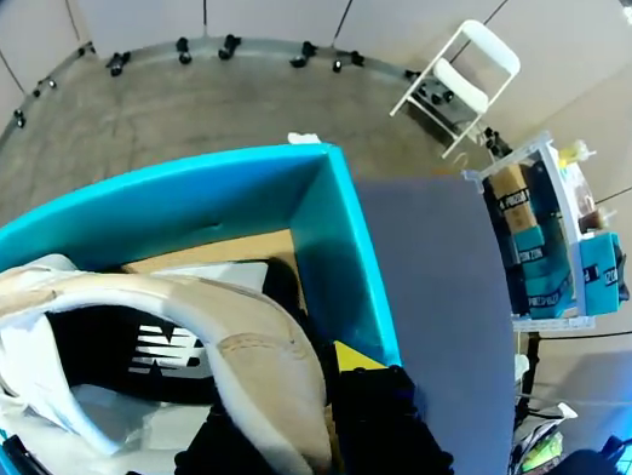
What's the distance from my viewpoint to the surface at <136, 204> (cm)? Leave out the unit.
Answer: 11.4
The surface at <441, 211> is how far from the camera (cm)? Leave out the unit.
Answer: 31.6
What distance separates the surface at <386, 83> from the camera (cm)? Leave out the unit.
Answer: 153.0
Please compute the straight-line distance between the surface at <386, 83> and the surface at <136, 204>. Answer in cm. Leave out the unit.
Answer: 188.2
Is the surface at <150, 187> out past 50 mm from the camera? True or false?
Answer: true
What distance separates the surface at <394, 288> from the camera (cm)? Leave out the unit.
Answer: 26.9
